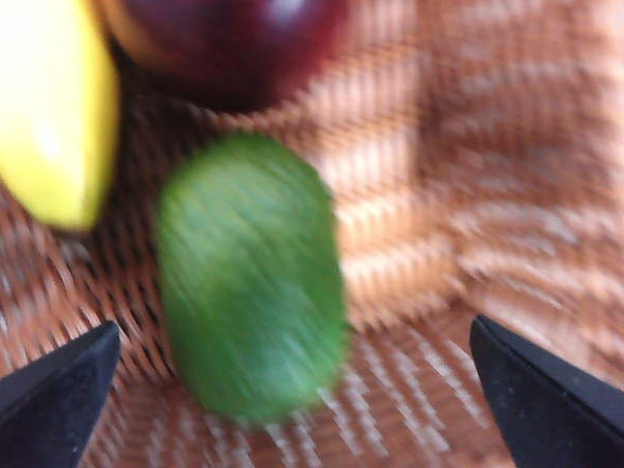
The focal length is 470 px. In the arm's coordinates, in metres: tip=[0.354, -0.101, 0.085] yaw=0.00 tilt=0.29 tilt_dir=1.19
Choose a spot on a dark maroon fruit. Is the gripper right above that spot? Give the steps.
Dark maroon fruit: pixel (228, 20)
Where the gripper would land: (301, 331)
Gap right in the picture ≈ -0.017 m
Gap up in the picture ≈ 0.075 m
Picture right, in the arm's axes = (cos(yaw), sin(yaw)) = (cos(0.00), sin(0.00)) = (1.000, 0.000)
Picture up, in the arm's axes = (-sin(yaw), cos(yaw)) = (0.000, 1.000)
Move = gap right × picture right + gap up × picture up = -0.017 × (1.000, 0.000) + 0.075 × (0.000, 1.000) = (-0.017, 0.075) m
New position = tip + move = (0.354, -0.101) + (-0.017, 0.075) = (0.337, -0.026) m
Length of the move = √((-0.017)² + 0.075²) = 0.077 m
Lined up (within 0.02 m)? 0.077 ≥ 0.02, so no
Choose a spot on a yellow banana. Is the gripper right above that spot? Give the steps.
Yellow banana: pixel (40, 103)
Where the gripper would land: (301, 331)
Gap right in the picture ≈ -0.065 m
Gap up in the picture ≈ 0.059 m
Picture right, in the arm's axes = (cos(yaw), sin(yaw)) = (cos(0.00), sin(0.00)) = (1.000, 0.000)
Picture up, in the arm's axes = (-sin(yaw), cos(yaw)) = (0.000, 1.000)
Move = gap right × picture right + gap up × picture up = -0.065 × (1.000, 0.000) + 0.059 × (0.000, 1.000) = (-0.065, 0.059) m
New position = tip + move = (0.354, -0.101) + (-0.065, 0.059) = (0.289, -0.042) m
Length of the move = √((-0.065)² + 0.059²) = 0.088 m
Lined up (within 0.02 m)? 0.088 ≥ 0.02, so no
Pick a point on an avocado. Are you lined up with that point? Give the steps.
Avocado: pixel (250, 281)
Where the gripper would land: (301, 331)
Gap right in the picture ≈ -0.013 m
Gap up in the picture ≈ 0.014 m
Picture right, in the arm's axes = (cos(yaw), sin(yaw)) = (cos(0.00), sin(0.00)) = (1.000, 0.000)
Picture up, in the arm's axes = (-sin(yaw), cos(yaw)) = (0.000, 1.000)
Move = gap right × picture right + gap up × picture up = -0.013 × (1.000, 0.000) + 0.014 × (0.000, 1.000) = (-0.013, 0.014) m
New position = tip + move = (0.354, -0.101) + (-0.013, 0.014) = (0.341, -0.087) m
Length of the move = √((-0.013)² + 0.014²) = 0.019 m
Lined up (within 0.02 m)? 0.019 < 0.02, so yes
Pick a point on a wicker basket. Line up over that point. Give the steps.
Wicker basket: pixel (425, 176)
Where the gripper would land: (301, 331)
Gap right in the picture ≈ 0.055 m
Gap up in the picture ≈ 0.040 m
Picture right, in the arm's axes = (cos(yaw), sin(yaw)) = (cos(0.00), sin(0.00)) = (1.000, 0.000)
Picture up, in the arm's axes = (-sin(yaw), cos(yaw)) = (0.000, 1.000)
Move = gap right × picture right + gap up × picture up = 0.055 × (1.000, 0.000) + 0.040 × (0.000, 1.000) = (0.055, 0.040) m
New position = tip + move = (0.354, -0.101) + (0.055, 0.040) = (0.409, -0.061) m
Length of the move = √(0.055² + 0.040²) = 0.068 m
Lined up to begin with (within 0.02 m)? 0.068 ≥ 0.02, so no
